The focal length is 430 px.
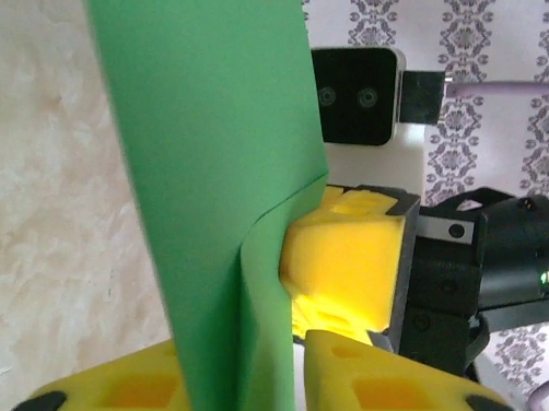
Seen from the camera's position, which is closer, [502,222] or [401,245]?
[401,245]

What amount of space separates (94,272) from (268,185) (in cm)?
26.0

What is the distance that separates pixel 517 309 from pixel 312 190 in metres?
0.19

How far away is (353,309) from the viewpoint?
0.377 feet

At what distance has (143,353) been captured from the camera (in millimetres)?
77

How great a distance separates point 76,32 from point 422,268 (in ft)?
0.81

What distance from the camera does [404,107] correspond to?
0.18 metres

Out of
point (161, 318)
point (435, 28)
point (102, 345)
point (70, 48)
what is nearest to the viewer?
point (70, 48)

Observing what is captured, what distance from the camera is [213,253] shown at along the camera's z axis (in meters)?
0.07

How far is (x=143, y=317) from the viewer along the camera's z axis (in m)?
0.40

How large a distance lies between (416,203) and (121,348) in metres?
0.30

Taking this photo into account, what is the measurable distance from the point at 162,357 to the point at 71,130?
9.27 inches

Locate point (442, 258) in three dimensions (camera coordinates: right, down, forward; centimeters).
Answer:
(7.0, 2.2, 18.1)

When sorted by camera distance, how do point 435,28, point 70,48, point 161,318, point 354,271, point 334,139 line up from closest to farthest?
point 354,271 < point 334,139 < point 70,48 < point 161,318 < point 435,28

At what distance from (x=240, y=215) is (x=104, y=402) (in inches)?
1.43

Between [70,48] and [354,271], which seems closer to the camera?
[354,271]

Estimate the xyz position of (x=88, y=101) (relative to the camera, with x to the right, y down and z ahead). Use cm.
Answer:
(-12.6, -7.1, 28.4)

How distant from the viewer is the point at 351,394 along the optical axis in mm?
66

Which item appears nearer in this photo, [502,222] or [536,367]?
[502,222]

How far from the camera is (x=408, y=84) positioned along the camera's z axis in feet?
0.59

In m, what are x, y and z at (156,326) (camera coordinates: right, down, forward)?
(-0.119, 0.122, 0.435)

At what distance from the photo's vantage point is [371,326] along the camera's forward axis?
0.382ft

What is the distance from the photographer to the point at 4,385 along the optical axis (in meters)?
0.23
